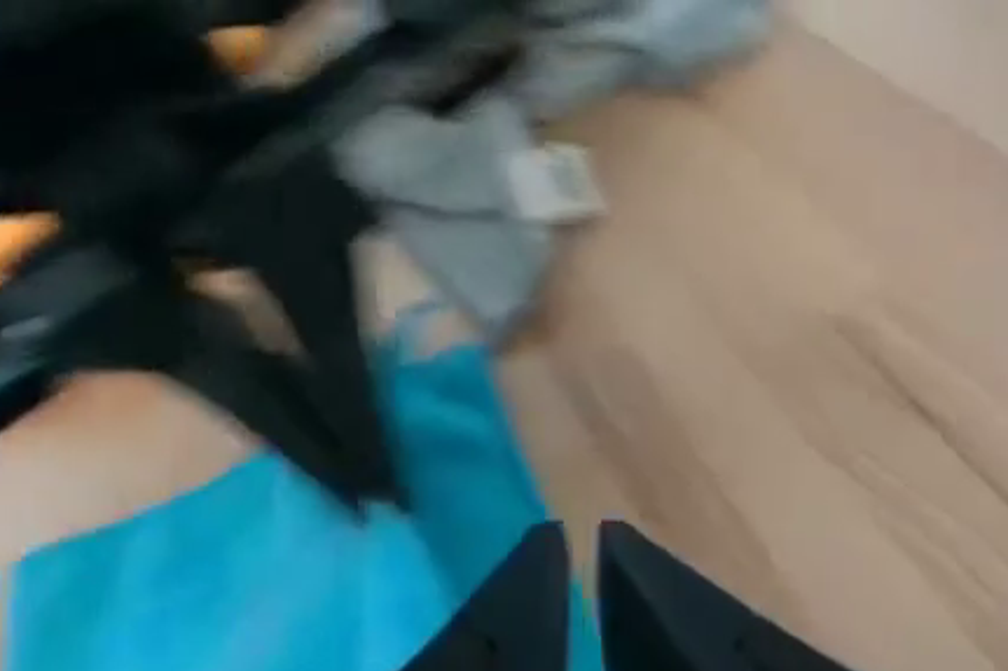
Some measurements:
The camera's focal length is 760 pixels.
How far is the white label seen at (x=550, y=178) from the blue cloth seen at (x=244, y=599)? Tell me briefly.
Approximately 180 millimeters.

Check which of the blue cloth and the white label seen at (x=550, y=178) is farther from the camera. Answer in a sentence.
The white label is farther.

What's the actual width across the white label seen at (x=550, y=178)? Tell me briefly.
Approximately 30 millimeters.

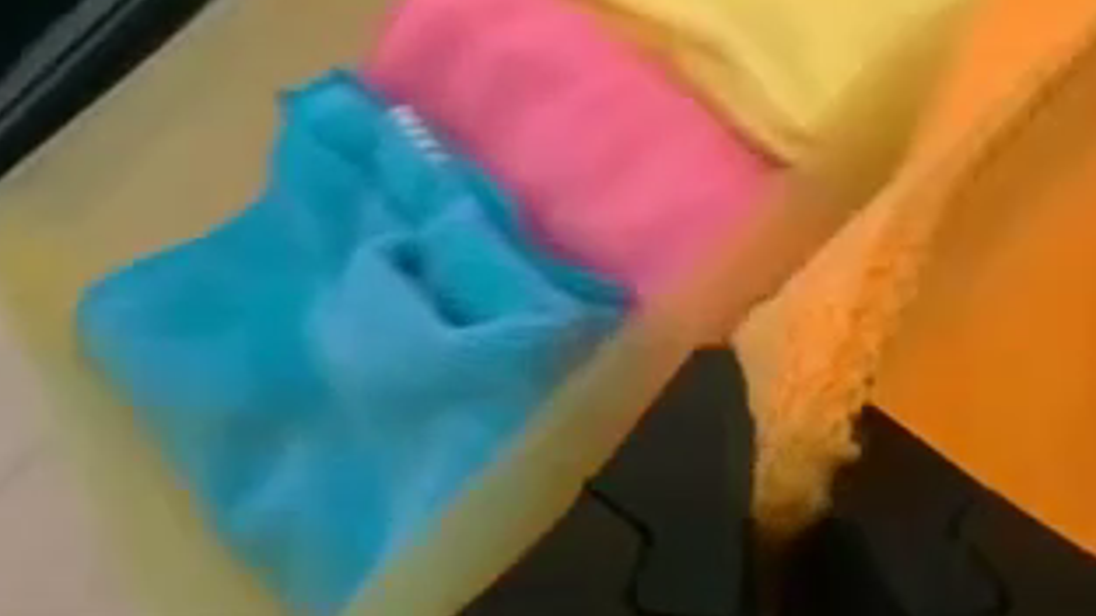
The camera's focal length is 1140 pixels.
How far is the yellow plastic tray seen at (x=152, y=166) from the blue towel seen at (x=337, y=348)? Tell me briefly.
Approximately 133 millimeters.

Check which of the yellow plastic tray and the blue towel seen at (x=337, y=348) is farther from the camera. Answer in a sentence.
The yellow plastic tray is farther.

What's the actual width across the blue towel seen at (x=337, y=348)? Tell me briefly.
Approximately 97 millimeters.

